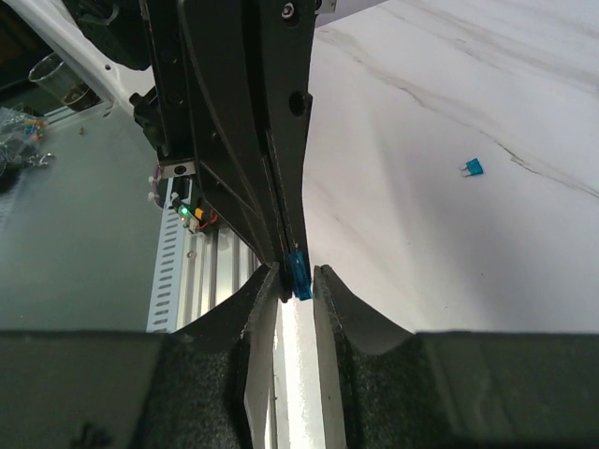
Relative to the camera, the surface at (425, 50) sits at a depth of 0.507 meters.
From the viewpoint of this photo, the surface at (327, 163) is 0.460 meters away.
In this image, the depth of the surface at (161, 144) is roughly 0.191 meters.
Looking at the surface at (69, 126) and the surface at (533, 130), the camera sits closer to the surface at (533, 130).
